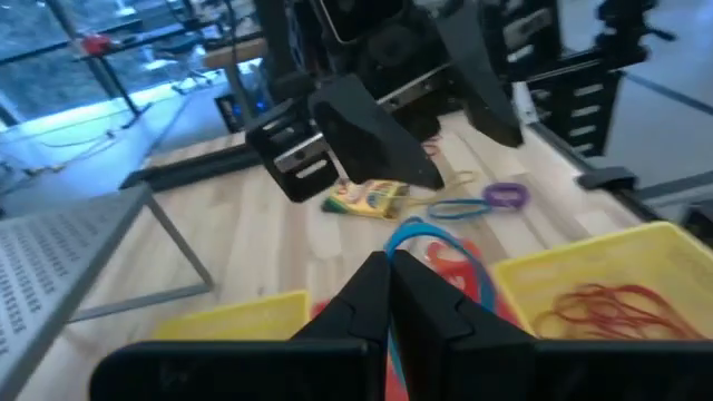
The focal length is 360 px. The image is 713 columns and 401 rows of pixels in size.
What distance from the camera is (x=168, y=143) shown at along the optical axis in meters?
3.201

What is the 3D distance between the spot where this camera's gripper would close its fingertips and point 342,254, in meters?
0.334

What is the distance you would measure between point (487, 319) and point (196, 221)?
1.935 feet

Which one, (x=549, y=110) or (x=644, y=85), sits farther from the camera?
(x=644, y=85)

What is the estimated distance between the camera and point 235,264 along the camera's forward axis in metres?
0.474

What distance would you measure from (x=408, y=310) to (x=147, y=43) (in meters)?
4.733

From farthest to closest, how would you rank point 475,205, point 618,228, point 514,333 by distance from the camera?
point 475,205, point 618,228, point 514,333

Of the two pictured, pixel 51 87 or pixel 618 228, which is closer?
pixel 618 228

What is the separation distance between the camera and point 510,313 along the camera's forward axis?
0.868 ft

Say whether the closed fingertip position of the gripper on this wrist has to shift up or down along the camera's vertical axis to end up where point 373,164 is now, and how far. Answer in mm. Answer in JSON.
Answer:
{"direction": "up", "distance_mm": 40}

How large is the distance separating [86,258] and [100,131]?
445.9 cm

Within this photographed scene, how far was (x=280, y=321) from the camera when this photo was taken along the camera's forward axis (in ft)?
1.124

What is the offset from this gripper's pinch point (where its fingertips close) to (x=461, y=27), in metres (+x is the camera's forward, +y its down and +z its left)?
(0.061, -0.103, -0.039)

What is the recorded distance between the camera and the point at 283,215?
535 millimetres

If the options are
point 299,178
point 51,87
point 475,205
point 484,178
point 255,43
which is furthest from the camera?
point 51,87

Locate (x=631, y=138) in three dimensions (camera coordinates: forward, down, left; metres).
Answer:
(1.808, -0.330, -1.380)

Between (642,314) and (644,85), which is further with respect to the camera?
(644,85)

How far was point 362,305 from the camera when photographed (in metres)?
0.070

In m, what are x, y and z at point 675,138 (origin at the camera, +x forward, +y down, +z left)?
(1.726, -0.316, -1.534)

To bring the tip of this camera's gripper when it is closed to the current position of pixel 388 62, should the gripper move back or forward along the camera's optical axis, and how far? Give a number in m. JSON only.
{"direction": "forward", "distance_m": 0.086}

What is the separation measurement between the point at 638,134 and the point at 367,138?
87.11 inches

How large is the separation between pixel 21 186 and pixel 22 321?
4.088 meters

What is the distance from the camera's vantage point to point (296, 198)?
0.224m

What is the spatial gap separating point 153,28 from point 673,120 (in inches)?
176.47

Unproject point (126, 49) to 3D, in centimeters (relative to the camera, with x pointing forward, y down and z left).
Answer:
(384.6, -166.3, 250.4)

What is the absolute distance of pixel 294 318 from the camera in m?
0.341

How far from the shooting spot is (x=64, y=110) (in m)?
4.199
